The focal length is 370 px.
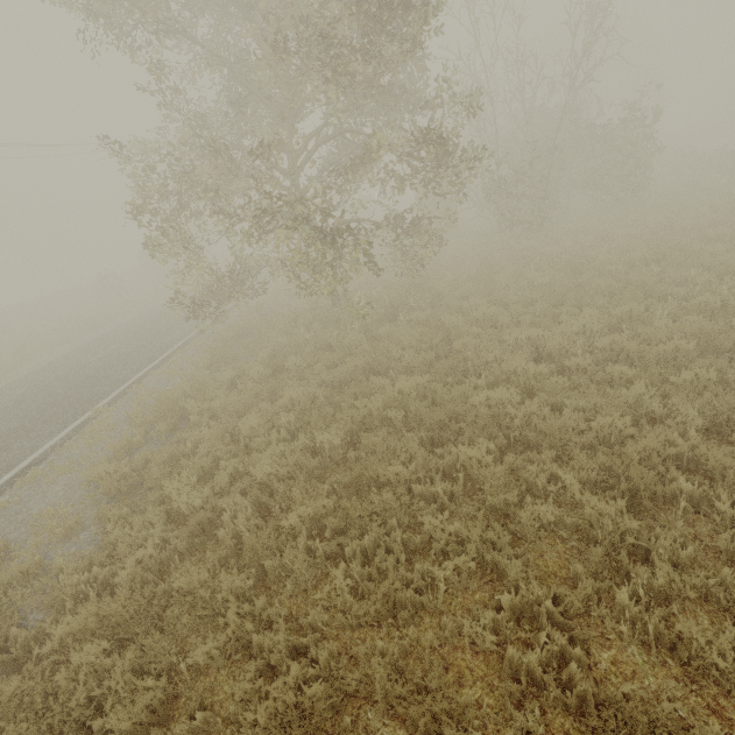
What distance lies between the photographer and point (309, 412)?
756 cm

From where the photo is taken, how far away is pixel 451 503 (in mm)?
4928

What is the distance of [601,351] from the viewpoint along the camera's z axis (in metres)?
7.84

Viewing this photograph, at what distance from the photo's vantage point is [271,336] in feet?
42.0

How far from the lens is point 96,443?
347 inches

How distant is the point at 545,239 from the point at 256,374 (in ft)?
46.8

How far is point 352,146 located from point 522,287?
7809 mm

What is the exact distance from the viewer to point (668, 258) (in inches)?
419

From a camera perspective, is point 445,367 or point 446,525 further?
point 445,367

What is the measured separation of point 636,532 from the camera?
4016 mm

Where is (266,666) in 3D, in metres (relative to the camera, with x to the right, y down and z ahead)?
(-1.02, 3.01, 3.76)

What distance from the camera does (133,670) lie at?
4130 mm

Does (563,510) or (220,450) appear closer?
(563,510)

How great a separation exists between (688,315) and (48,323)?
113ft

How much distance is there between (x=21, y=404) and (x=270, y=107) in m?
12.0

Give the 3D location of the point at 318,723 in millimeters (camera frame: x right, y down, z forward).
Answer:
(-418, 3058, 3213)

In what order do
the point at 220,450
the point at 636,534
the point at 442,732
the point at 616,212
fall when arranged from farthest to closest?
the point at 616,212, the point at 220,450, the point at 636,534, the point at 442,732

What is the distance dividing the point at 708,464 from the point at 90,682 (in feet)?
23.4

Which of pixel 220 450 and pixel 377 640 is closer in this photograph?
pixel 377 640

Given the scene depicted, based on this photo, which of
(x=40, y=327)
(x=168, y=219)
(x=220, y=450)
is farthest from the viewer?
(x=40, y=327)

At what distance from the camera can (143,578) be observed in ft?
16.1
